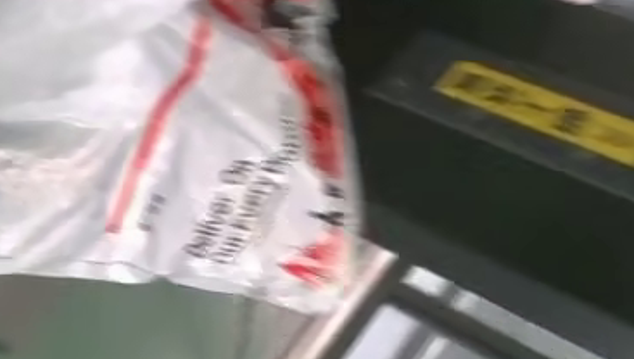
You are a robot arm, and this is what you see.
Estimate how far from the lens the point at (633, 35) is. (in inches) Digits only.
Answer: 14.1
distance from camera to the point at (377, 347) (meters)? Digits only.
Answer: 2.856
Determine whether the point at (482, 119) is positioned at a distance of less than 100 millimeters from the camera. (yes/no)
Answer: No.
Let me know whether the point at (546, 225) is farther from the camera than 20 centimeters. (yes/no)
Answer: Yes.
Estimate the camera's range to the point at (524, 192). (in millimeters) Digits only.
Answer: 323
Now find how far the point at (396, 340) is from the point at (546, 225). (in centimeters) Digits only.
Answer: 262.3
